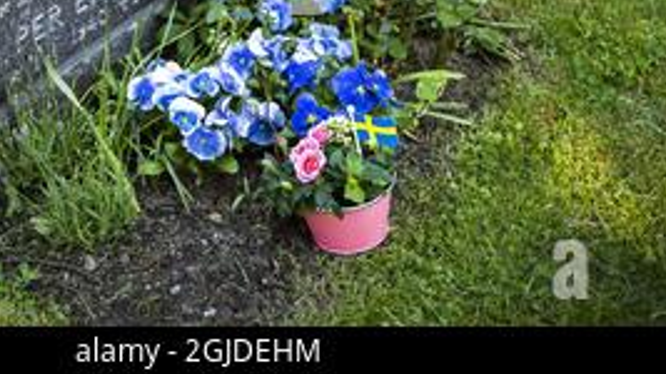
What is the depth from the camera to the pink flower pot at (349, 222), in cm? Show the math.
Edge pixels: (305, 224), (392, 203)
Physical span across the line of sight ≈ 19.2 cm
Span in pixels = √((392 − 305)² + (224 − 203)²) = 89 px
Focal length ≈ 1410 px
Depth = focal length × physical span / span in pixels = 1410 × 19.2 / 89 = 304.2 cm
